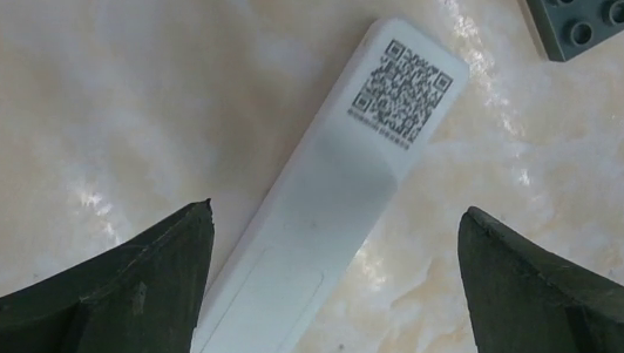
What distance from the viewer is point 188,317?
13.1 cm

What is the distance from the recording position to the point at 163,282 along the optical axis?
0.112 m

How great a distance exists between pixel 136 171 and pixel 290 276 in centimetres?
6.7

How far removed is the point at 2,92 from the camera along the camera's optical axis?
0.173 meters

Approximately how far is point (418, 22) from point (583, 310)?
0.423 feet

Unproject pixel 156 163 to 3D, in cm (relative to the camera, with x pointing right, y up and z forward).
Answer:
(-5.6, 0.5, 18.5)

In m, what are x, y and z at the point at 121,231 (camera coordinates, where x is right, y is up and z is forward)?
(-0.070, -0.020, 0.191)

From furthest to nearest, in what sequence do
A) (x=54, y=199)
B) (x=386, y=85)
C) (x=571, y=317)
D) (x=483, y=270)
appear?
(x=54, y=199) → (x=386, y=85) → (x=483, y=270) → (x=571, y=317)

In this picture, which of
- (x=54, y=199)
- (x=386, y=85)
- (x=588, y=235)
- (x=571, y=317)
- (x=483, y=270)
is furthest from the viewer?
(x=588, y=235)

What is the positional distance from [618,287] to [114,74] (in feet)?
0.525

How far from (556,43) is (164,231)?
150 millimetres

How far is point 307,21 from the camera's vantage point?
17.7 centimetres

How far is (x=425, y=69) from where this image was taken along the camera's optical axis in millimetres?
165

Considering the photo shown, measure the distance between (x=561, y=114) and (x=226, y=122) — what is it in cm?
13.0

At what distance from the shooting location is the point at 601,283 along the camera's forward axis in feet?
0.298

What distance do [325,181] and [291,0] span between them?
0.210ft

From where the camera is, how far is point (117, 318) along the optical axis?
8.9cm

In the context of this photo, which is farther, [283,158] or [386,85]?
[283,158]

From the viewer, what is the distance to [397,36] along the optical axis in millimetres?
161

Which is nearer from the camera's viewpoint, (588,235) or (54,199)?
(54,199)

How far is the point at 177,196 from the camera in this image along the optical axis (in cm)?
18.9

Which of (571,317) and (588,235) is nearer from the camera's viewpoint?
(571,317)

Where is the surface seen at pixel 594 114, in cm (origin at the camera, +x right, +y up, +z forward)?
(11.3, 2.5, 19.8)
